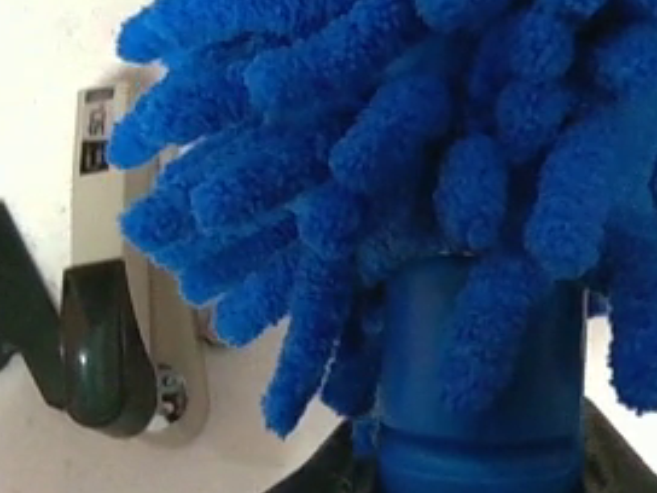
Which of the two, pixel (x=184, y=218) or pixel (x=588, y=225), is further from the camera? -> Pixel (x=184, y=218)
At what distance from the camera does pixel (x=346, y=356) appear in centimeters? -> 12.7 cm
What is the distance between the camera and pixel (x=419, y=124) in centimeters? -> 10.6 cm
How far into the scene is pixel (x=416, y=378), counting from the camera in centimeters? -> 11.2 cm
